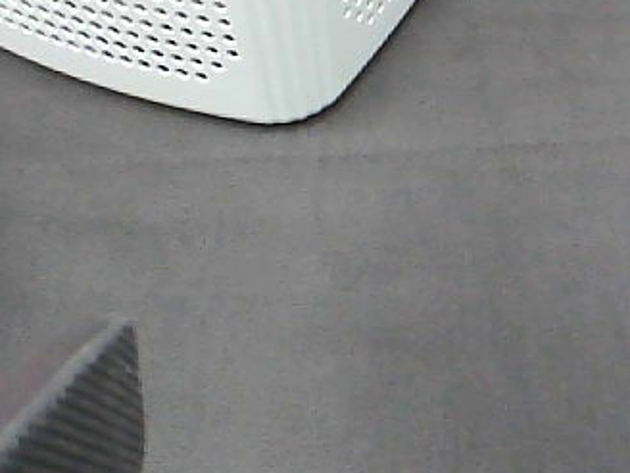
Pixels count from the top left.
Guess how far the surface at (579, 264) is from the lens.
About 42.5 cm from the camera.

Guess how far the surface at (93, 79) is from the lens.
About 51.1 cm from the camera.

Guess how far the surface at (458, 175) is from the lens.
About 46.4 cm from the camera.

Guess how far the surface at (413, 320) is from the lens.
About 42.0 cm from the camera.

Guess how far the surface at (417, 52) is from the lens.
About 51.8 cm from the camera.

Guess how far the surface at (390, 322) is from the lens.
About 42.0 cm from the camera.

